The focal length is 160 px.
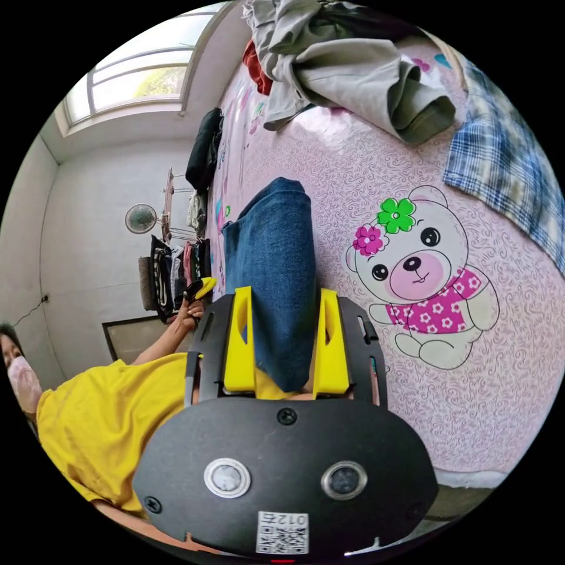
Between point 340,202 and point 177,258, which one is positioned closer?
point 340,202

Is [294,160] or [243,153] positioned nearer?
[294,160]

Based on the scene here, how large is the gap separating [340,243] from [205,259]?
4.300 ft

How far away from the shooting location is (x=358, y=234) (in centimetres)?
18.1

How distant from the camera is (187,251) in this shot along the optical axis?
1.158 m

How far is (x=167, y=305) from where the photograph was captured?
108.9 cm

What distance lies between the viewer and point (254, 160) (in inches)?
15.80

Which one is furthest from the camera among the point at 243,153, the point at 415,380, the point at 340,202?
the point at 243,153

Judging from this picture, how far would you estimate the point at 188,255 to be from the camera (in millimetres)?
1167

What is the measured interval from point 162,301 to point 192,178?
1.026m

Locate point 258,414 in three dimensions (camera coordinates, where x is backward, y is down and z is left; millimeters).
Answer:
(-45, 40, 8)

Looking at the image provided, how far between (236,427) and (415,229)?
195 mm

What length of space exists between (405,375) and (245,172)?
2.102 ft

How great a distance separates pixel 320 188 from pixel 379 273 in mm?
156

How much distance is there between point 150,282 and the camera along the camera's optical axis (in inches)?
40.61

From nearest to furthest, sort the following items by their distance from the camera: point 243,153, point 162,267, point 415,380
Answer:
point 415,380, point 243,153, point 162,267

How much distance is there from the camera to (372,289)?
6.82 inches

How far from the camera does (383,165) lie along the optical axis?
13.5cm

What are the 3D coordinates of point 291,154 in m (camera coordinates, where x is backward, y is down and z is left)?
(-0.265, -0.267, -0.017)

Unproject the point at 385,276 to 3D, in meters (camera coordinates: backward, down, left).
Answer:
(-0.158, -0.014, -0.111)

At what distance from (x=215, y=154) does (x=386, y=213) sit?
4.527ft

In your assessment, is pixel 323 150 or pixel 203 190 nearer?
pixel 323 150

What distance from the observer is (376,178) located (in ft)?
0.482
